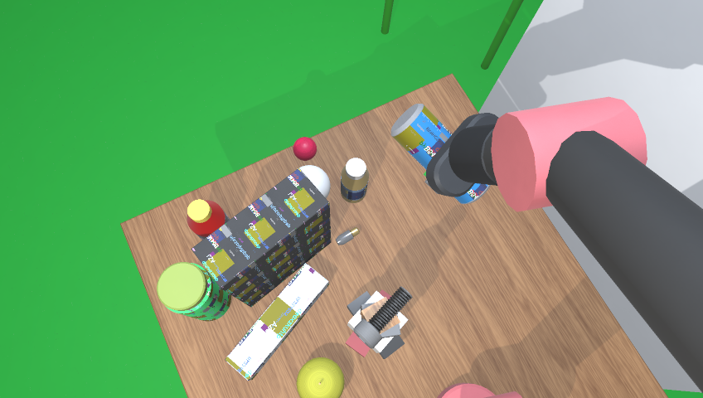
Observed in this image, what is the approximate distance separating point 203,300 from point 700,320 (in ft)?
1.747

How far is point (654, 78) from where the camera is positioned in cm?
69.6

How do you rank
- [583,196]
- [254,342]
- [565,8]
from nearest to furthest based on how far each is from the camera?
[583,196]
[254,342]
[565,8]

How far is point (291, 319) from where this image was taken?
700 millimetres

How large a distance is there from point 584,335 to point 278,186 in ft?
1.730

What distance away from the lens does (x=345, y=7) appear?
1.779 meters

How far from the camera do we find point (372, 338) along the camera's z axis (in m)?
0.532

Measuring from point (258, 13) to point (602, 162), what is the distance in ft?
5.472

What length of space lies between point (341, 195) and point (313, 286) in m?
0.164

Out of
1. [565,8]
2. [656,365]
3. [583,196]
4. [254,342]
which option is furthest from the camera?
[656,365]

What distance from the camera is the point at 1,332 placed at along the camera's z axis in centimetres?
138.5

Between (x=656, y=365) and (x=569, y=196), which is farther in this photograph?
(x=656, y=365)

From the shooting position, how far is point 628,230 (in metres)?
0.259

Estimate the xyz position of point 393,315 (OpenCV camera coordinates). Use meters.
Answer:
(0.048, 0.133, 0.551)

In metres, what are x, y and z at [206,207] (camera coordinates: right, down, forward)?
(-0.200, 0.012, 0.666)

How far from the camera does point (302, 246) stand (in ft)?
2.166

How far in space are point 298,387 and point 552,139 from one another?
0.491 meters

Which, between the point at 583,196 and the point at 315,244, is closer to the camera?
the point at 583,196

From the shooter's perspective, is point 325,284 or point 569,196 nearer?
point 569,196

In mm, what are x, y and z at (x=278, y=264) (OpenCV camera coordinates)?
(-98, 87, 643)

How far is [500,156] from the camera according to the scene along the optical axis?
1.317ft

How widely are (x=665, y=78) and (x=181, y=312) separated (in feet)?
2.395

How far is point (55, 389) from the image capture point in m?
1.342
